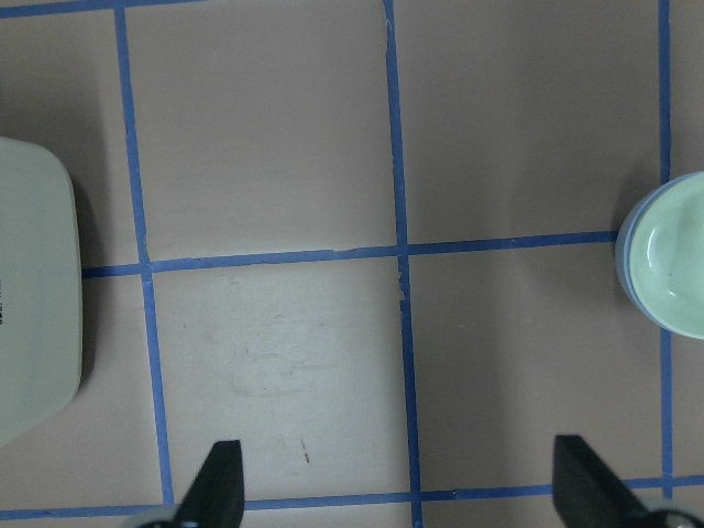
Say the depth of pixel <79, 133>.
(A) 46.5 cm (B) 29.1 cm (C) 74.4 cm (D) 18.2 cm
Answer: A
Estimate the distance between the camera and pixel <51, 123>.
(A) 11.4 cm (B) 29.1 cm (C) 18.2 cm (D) 46.5 cm
Answer: D
Give me the range from the camera to pixel <615, 407>.
(A) 22.3 cm (B) 47.8 cm (C) 102.4 cm (D) 10.4 cm
Answer: B
Please estimate how far pixel <79, 133> lies from pixel <31, 20>.
(A) 17.9 cm (B) 10.9 cm
Answer: B
Let me know the depth of pixel <681, 245>.
(A) 358.0 cm (B) 89.8 cm (C) 179.3 cm (D) 45.0 cm
Answer: D
